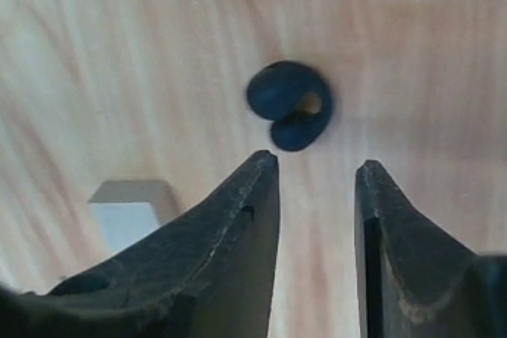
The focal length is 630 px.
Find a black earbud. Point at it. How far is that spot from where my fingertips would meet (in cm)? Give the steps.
Where the fingertips would meet: pixel (313, 171), depth ≈ 14.9 cm
Black earbud: pixel (287, 90), depth ≈ 17.6 cm
Forward = object depth − fingertip depth = 17.6 − 14.9 = 2.7 cm
Right of the fingertips ≈ -0.8 cm
Down from the fingertips ≈ -1.9 cm
Straight-line distance = √(forward² + right² + down²) = √(2.7² + (-0.8)² + (-1.9)²) = 3.4 cm
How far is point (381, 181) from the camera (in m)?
0.128
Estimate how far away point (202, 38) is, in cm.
18.0
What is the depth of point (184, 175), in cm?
20.9
